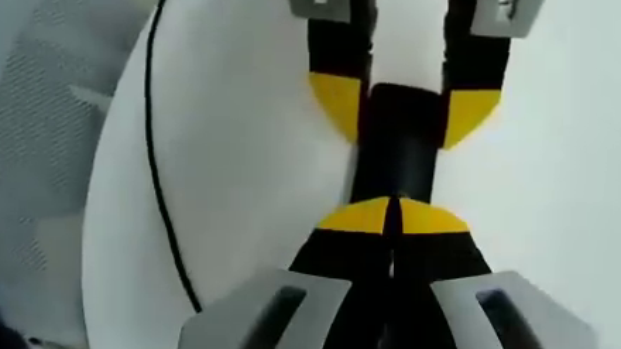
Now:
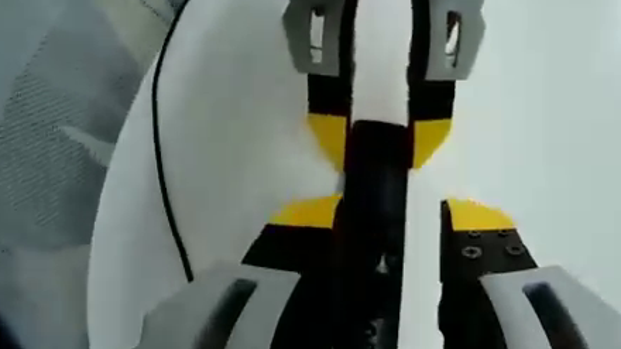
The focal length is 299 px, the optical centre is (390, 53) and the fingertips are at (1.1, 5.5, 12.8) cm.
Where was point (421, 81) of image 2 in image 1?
[464, 35]
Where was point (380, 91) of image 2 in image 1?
[408, 56]
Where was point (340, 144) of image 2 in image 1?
[353, 112]
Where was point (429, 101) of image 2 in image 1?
[474, 65]
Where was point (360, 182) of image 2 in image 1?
[376, 158]
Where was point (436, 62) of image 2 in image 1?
[487, 12]
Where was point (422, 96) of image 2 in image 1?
[465, 57]
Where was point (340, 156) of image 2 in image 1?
[353, 126]
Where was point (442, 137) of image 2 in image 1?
[486, 112]
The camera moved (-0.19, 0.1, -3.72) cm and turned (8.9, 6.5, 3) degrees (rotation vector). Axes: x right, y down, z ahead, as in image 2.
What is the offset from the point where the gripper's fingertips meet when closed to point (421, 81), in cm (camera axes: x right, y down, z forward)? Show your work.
In image 1: (464, 35)
Lens distortion: small
Without the rotation = (464, 35) rotated by (-8.9, -6.5, -3) degrees = (429, 79)
Disparity in x = 429 − 421 = 8 px, too small to triangulate
Depth ≈ 14.3 cm
Right of the camera = (x − centre x) × depth ÷ focal length = (421 − 390) × 14.3 ÷ 299 = 1.5 cm
Down from the camera = (y − centre y) × depth ÷ focal length = (81 − 53) × 14.3 ÷ 299 = 1.3 cm
Offset = (right, down, depth) − fingertips = (1.5, 1.3, 14.3) − (1.1, 5.5, 12.8) = (0.4, -4.2, 1.5) cm
Between the fingers? no
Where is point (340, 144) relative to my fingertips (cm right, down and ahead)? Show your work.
In image 1: (353, 112)
Lens distortion: too large to triangulate
Depth ≈ 15.2 cm
Right of the camera ≈ -2.6 cm
Down from the camera ≈ 4.9 cm
Offset = (right, down, depth) − fingertips = (-2.6, 4.9, 15.2) − (1.1, 5.5, 12.8) = (-3.7, -0.6, 2.4) cm
Between the fingers? no
